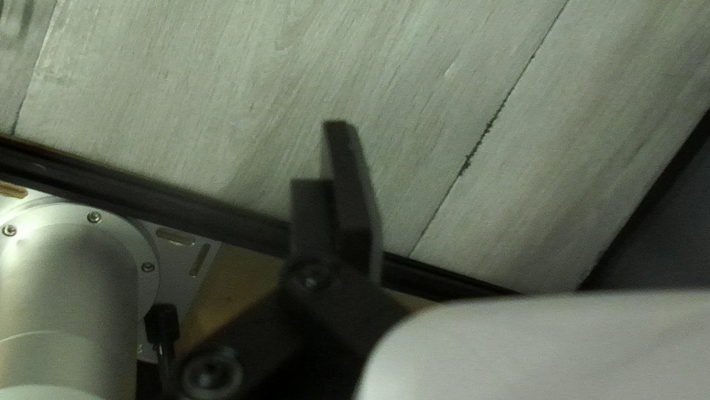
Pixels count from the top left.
Q1. What's the distance to the spot at pixel [304, 202] from the camera position?
A1. Around 134 mm

Q2. Measured from the camera, is the spot at pixel [640, 21] farther than the spot at pixel [32, 10]?
A2. Yes

Q3. camera to the spot at pixel [417, 261] distance pls
A3. Around 549 mm

Q4. Looking at this photo, what's the depth of the spot at pixel [419, 327]?
A4. Around 86 mm

Q5. what depth is the spot at pixel [294, 174] at
A5. Around 478 mm

